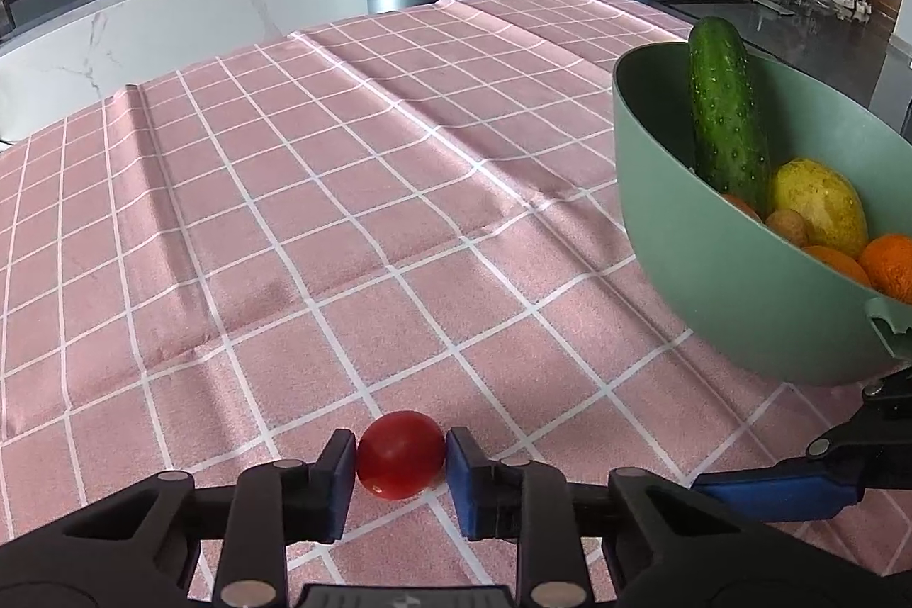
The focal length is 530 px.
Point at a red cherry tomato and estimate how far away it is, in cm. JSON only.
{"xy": [400, 454], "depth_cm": 14.8}
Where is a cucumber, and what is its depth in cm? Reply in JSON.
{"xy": [730, 147], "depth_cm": 19.1}
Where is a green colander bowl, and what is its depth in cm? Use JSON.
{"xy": [790, 319], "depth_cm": 13.6}
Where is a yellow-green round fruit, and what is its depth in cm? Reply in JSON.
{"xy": [806, 186], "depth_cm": 18.4}
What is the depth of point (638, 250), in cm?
20.4
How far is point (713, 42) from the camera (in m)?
0.20
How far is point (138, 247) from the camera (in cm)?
25.3
